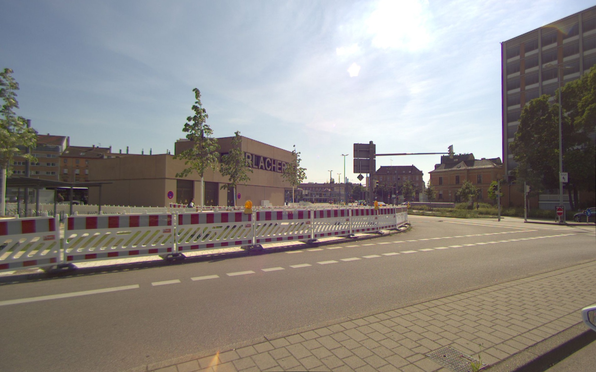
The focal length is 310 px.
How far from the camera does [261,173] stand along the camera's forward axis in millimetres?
34015

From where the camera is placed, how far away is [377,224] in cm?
1316

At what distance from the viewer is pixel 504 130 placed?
71676mm

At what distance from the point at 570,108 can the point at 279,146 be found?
3885 cm

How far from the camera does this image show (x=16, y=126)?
10.2 metres

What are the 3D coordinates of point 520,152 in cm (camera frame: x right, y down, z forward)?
(3162, -486, 4382)

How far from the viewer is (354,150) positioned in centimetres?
2521

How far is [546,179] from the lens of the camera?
44.2m

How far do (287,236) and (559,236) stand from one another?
1046 centimetres

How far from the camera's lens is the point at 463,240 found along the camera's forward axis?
411 inches

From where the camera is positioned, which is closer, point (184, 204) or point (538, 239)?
point (538, 239)

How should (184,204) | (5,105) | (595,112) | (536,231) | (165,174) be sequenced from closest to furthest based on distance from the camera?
(5,105), (536,231), (184,204), (165,174), (595,112)

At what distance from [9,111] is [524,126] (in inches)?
2187

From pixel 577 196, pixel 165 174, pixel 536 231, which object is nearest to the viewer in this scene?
pixel 536 231

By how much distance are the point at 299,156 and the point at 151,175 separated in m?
11.4

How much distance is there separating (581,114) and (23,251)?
51.6 metres

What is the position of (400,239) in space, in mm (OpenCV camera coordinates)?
(3575, 1746, 10888)

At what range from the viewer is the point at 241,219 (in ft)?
28.0

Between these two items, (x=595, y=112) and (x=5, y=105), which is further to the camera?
(x=595, y=112)

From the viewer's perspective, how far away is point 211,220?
7998mm

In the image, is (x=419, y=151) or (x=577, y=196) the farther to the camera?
(x=577, y=196)

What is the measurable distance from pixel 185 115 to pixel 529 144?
47518mm

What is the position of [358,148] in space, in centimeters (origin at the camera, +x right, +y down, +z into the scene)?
(478, -320, 2525)
